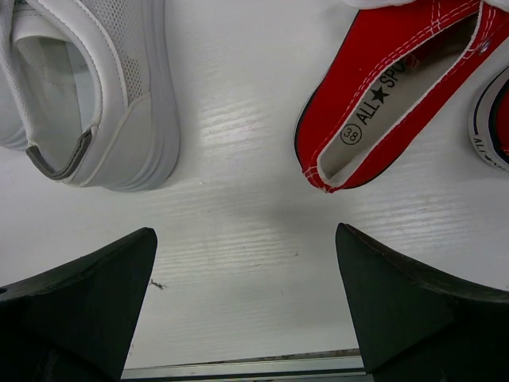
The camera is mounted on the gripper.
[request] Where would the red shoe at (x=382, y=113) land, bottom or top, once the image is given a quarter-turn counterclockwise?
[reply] Top
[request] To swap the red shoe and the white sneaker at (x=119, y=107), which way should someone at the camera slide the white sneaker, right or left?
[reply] Right
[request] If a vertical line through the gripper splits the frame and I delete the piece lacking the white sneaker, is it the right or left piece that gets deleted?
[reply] Right
